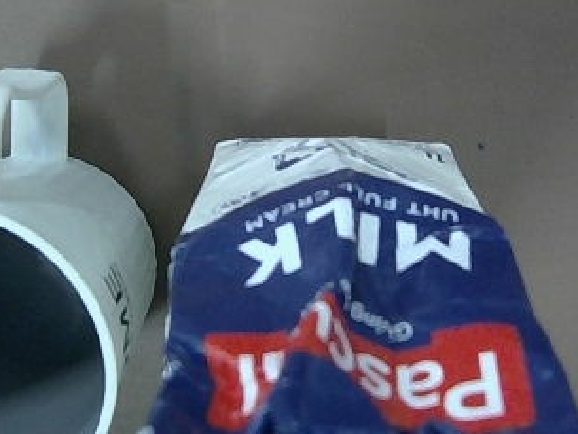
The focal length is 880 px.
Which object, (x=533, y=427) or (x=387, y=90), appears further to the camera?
(x=387, y=90)

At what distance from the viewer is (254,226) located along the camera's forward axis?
15.2 centimetres

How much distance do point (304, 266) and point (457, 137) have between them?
163 mm

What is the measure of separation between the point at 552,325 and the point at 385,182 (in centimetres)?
16.9

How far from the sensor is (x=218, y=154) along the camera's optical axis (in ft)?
0.754

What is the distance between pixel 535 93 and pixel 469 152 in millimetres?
28

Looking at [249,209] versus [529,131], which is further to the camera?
[529,131]

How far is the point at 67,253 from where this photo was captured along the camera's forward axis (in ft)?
0.667

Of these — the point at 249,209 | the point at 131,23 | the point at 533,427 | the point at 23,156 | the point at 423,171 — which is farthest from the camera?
the point at 131,23

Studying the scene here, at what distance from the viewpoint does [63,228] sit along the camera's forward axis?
0.704 feet

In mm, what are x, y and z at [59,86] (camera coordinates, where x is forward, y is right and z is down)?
(257, -67, -38)

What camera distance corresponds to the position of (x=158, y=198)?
0.291 meters

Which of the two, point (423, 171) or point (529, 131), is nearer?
point (423, 171)

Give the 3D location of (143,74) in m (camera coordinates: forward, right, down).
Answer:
(0.281, -0.047, -0.046)

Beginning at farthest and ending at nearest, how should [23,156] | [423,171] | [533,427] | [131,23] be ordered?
[131,23]
[23,156]
[423,171]
[533,427]

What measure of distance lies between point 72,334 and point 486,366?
0.200 metres

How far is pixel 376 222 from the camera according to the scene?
15.0cm

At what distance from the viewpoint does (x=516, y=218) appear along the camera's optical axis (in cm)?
29.7

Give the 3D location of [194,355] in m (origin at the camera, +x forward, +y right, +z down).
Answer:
(0.126, -0.014, 0.020)

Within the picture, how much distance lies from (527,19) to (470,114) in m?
0.035

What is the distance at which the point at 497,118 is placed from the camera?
288 millimetres

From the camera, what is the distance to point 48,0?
0.901 feet

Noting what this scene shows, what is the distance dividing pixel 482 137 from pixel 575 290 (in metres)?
0.064
